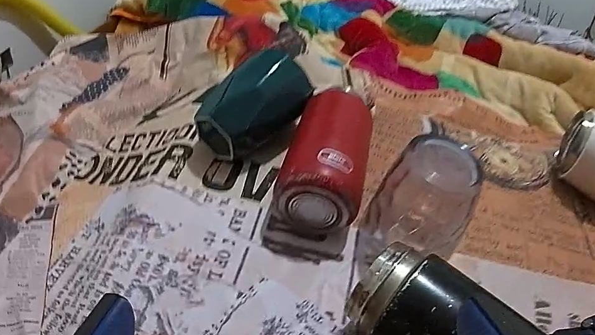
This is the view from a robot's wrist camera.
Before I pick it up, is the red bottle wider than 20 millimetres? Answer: Yes
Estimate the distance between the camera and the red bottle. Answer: 240 millimetres
